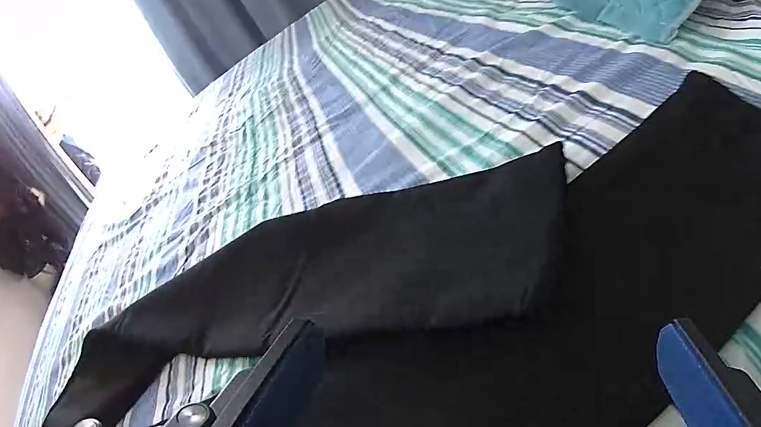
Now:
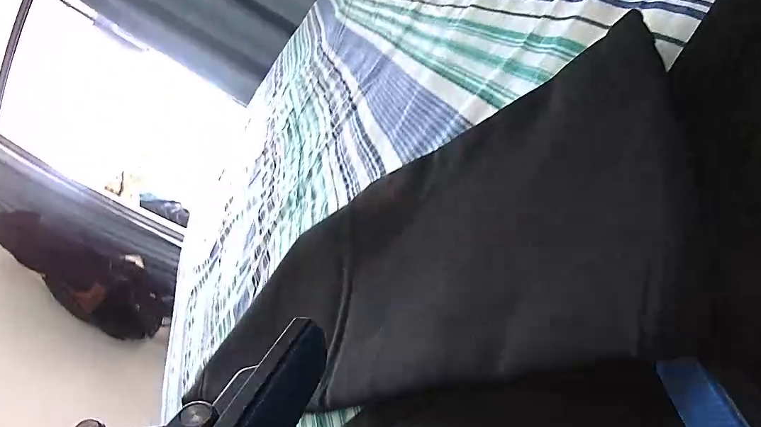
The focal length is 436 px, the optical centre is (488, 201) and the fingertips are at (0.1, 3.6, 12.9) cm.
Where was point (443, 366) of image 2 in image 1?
[390, 326]
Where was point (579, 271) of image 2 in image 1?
[488, 278]
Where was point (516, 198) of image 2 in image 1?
[459, 234]
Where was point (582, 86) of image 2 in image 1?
[513, 180]
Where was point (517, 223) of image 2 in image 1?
[450, 248]
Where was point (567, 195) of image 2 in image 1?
[491, 238]
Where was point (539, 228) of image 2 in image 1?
[465, 252]
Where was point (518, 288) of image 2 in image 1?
[451, 284]
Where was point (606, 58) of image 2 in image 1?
[534, 166]
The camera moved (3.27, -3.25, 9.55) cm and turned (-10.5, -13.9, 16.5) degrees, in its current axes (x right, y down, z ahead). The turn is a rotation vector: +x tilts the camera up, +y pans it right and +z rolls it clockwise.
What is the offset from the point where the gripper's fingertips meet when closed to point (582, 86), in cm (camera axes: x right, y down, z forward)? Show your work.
Match in image 1: (513, 180)
Lens distortion: too large to triangulate
Estimated depth: about 15.7 cm
Right of the camera: about 3.5 cm
Down from the camera: about -4.3 cm
Offset = (right, down, depth) - fingertips = (3.5, -4.3, 15.7) - (0.1, 3.6, 12.9) = (3.4, -7.9, 2.8) cm
If I closed now, would that point be between the fingertips? no
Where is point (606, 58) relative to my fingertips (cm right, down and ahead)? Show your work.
Match in image 1: (534, 166)
Lens distortion: too large to triangulate
Estimated depth: about 15.5 cm
Right of the camera: about 4.5 cm
Down from the camera: about -5.4 cm
Offset = (right, down, depth) - fingertips = (4.5, -5.4, 15.5) - (0.1, 3.6, 12.9) = (4.4, -9.0, 2.6) cm
If I closed now, would that point be between the fingertips? no
